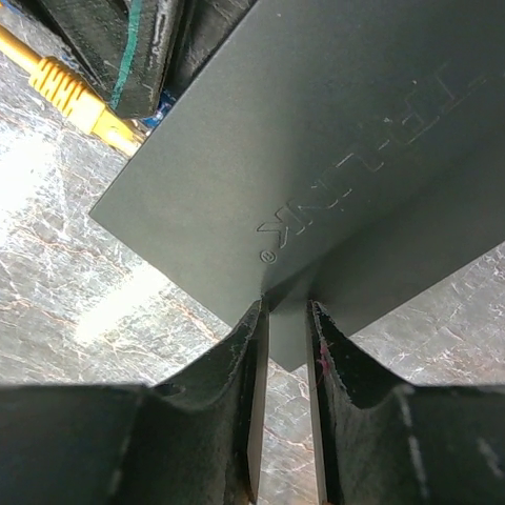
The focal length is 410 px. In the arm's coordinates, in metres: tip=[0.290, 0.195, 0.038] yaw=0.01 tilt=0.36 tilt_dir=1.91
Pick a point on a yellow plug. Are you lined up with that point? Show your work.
Yellow plug: at (60, 86)
Where the gripper would land: (287, 302)
Offset right in the image ≈ -0.070 m
Offset up in the image ≈ 0.074 m
Image right, in the arm's axes = (cos(yaw), sin(yaw)) = (cos(0.01), sin(0.01)) = (1.000, 0.010)
Image up, in the arm's axes = (-sin(yaw), cos(yaw)) = (-0.010, 1.000)
Move = offset right * image right + offset up * image up = -0.070 * (1.000, 0.010) + 0.074 * (-0.010, 1.000) = (-0.071, 0.073) m
Target = tip + move = (0.290, 0.195) + (-0.071, 0.073) = (0.219, 0.268) m
Length of the move = sqrt((-0.071)^2 + 0.073^2) = 0.102 m
Lined up (within 0.02 m)? 0.102 >= 0.02, so no
